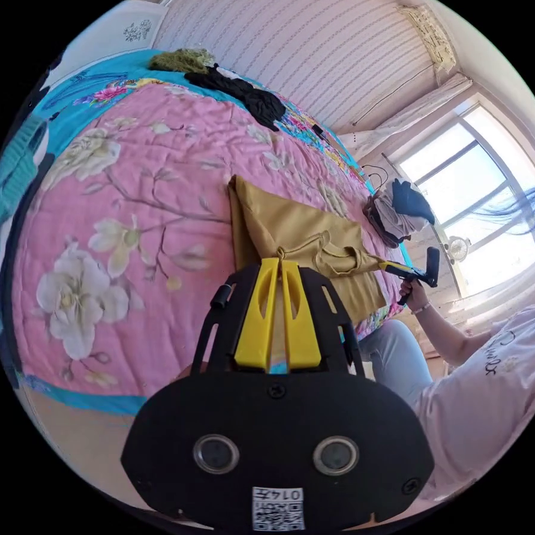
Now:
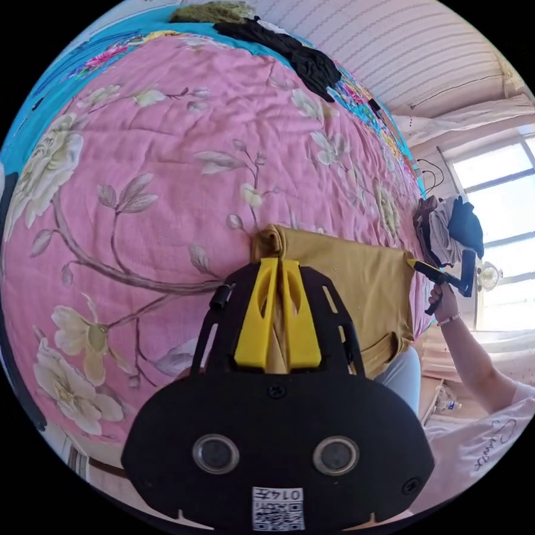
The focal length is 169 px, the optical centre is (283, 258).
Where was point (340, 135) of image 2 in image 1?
[285, 153]
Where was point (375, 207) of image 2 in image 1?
[321, 197]
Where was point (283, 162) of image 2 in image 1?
[246, 167]
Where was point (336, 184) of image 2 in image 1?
[284, 181]
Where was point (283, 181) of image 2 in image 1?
[248, 176]
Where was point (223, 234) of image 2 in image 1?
[216, 195]
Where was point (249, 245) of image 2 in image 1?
[231, 202]
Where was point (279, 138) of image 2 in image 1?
[242, 155]
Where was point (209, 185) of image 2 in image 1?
[206, 174]
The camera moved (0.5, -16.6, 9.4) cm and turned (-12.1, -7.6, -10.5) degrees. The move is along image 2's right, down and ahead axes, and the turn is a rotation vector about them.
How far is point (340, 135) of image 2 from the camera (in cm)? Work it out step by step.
Same point in image 1: (285, 153)
Lens distortion: too large to triangulate
Depth ≈ 38.0 cm
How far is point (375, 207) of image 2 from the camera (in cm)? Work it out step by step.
Same point in image 1: (321, 197)
Lens distortion: too large to triangulate
Depth ≈ 42.7 cm
